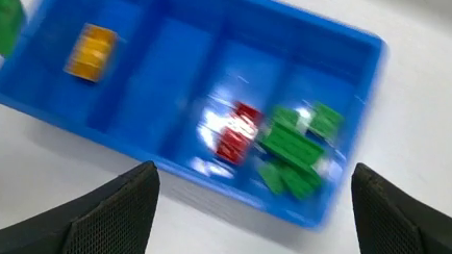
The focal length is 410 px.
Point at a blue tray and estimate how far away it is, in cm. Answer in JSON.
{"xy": [204, 45], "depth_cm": 48.7}
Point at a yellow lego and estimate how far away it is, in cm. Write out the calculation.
Position in the image: (91, 52)
Edge pixels: (81, 77), (101, 27)
Size in the image = √((101 − 81)² + (77 − 27)²) = 54 px
True size ≈ 6.2 cm
Depth = focal length × true size / size in the image = 410 × 6.2 / 54 = 47.1 cm
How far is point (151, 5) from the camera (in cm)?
46.6
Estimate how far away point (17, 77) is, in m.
0.41
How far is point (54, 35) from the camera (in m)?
0.44
